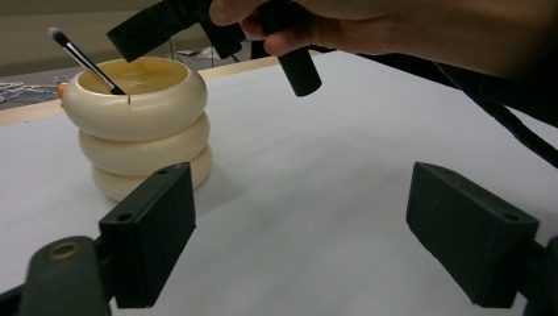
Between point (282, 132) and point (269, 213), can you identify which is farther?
point (282, 132)

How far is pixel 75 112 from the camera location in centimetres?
19.0

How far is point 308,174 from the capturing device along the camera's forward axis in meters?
0.297

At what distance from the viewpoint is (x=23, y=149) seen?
0.955ft

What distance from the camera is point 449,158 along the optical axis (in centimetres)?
34.6

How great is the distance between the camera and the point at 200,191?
0.263 meters

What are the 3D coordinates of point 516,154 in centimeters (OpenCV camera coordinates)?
(30.9, -0.4, 36.6)

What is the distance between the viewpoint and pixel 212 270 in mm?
199

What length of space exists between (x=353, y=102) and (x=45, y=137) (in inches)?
16.23

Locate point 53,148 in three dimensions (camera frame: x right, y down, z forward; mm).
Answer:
(-235, -10, 296)

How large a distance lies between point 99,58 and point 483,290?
1.786 m

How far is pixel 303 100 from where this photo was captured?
0.448 m

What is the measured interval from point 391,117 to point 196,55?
1914 mm

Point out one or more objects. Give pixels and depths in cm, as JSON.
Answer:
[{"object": "cup", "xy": [141, 124], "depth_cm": 19.1}]

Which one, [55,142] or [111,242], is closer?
[111,242]

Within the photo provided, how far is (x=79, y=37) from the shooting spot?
4.451 feet

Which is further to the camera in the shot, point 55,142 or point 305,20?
point 55,142

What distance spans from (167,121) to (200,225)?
0.285 ft
